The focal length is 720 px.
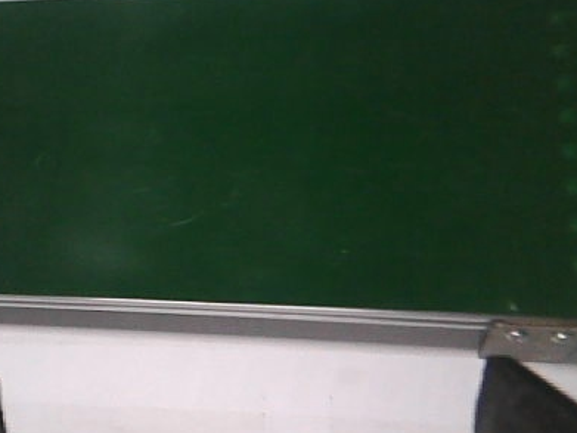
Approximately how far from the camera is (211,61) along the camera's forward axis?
0.325 metres

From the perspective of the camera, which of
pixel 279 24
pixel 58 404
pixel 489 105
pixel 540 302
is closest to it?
pixel 540 302

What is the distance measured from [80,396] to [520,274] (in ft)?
0.698

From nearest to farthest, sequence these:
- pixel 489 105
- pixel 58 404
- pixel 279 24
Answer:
pixel 489 105 < pixel 279 24 < pixel 58 404

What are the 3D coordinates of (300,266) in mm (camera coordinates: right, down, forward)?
(5, 20, 288)

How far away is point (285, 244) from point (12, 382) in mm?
169

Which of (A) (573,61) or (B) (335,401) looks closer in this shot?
(A) (573,61)

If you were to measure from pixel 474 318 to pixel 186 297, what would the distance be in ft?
0.363

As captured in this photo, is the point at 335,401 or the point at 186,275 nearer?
the point at 186,275

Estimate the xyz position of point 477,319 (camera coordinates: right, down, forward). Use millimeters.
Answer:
(70, 39, 278)

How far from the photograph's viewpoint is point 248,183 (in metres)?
0.303

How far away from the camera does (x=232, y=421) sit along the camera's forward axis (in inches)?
13.35

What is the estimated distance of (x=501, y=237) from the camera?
11.15 inches

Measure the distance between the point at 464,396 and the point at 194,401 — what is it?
0.124 metres

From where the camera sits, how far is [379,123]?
0.305 meters

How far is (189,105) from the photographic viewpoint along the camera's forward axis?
0.319 meters

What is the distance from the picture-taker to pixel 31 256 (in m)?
0.304

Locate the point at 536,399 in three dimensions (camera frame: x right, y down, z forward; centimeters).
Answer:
(3.3, 2.4, 10.0)

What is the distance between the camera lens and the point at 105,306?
0.999 feet

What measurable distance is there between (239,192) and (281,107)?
4.2cm

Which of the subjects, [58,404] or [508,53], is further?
[58,404]

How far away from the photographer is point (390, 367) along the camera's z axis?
0.340 metres
